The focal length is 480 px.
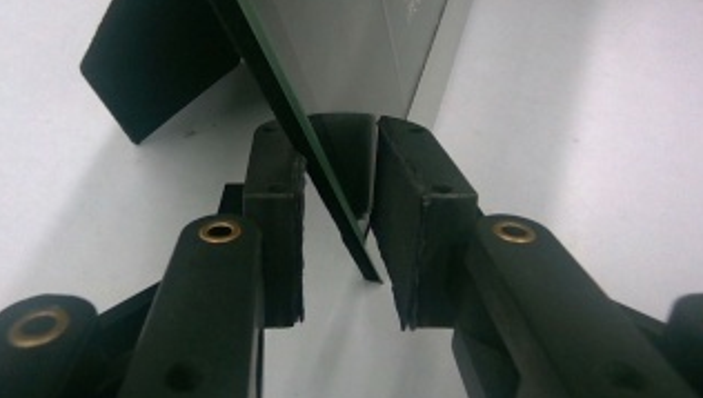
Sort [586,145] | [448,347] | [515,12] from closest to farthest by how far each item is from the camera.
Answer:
1. [448,347]
2. [586,145]
3. [515,12]

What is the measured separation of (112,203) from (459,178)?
0.113 meters

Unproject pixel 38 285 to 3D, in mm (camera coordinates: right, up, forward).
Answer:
(-93, -26, 135)

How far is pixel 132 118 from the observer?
0.149 metres

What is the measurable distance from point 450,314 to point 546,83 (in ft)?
0.356

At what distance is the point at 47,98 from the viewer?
16.3 cm

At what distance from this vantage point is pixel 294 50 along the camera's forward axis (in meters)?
0.078

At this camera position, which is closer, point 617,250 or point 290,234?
point 290,234

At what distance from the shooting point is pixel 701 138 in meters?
0.156

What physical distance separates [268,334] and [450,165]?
72 mm

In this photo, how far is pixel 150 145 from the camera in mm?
155

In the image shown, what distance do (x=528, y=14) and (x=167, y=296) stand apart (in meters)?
0.166

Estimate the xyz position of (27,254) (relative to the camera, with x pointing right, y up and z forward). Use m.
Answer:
(-0.099, -0.017, 0.139)

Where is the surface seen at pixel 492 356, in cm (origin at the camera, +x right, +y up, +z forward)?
(2.1, -2.3, 7.4)

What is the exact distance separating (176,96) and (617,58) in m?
0.149

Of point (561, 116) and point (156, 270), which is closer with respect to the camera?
point (156, 270)

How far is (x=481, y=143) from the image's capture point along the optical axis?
155mm

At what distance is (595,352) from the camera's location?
57 millimetres

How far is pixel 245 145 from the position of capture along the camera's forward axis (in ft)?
0.509

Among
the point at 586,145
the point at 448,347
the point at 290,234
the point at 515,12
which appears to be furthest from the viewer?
the point at 515,12

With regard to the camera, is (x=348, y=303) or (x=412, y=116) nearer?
(x=348, y=303)

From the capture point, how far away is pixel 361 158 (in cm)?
10.5

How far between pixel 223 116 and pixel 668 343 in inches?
5.28
